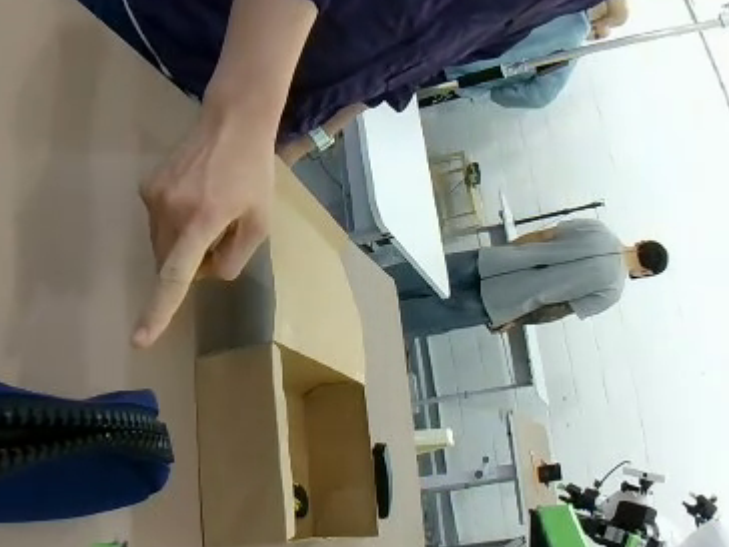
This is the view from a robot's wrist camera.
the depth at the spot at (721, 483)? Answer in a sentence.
The estimated depth of the spot at (721, 483) from the camera is 377.4 cm.

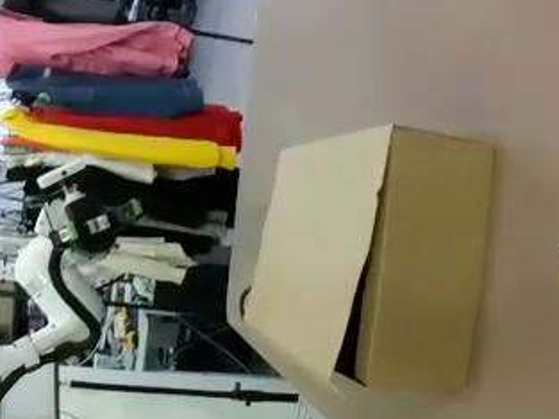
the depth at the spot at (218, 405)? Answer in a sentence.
The estimated depth of the spot at (218, 405) from the camera is 130.8 cm.

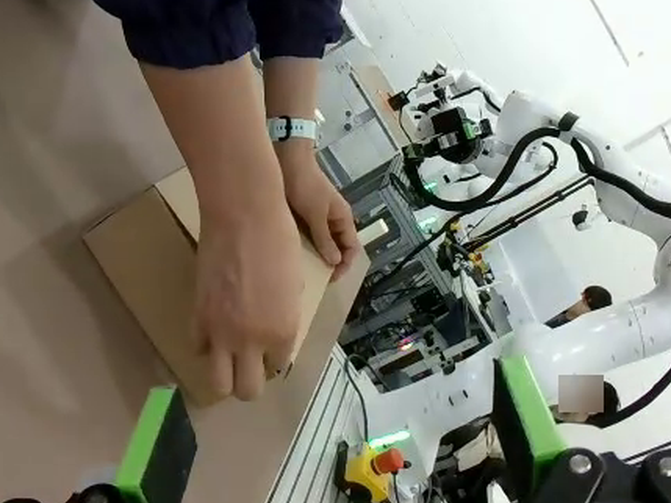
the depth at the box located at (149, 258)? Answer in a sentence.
The estimated depth of the box located at (149, 258) from the camera is 43.4 cm.

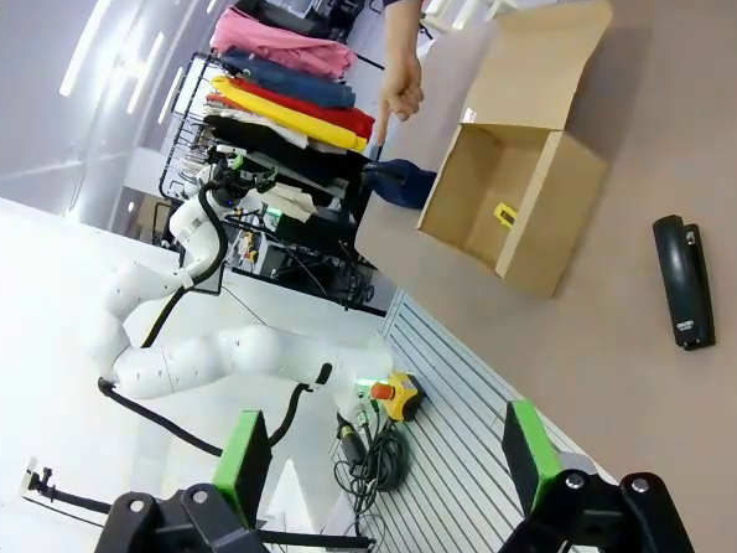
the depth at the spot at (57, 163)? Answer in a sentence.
The estimated depth of the spot at (57, 163) from the camera is 298.1 cm.

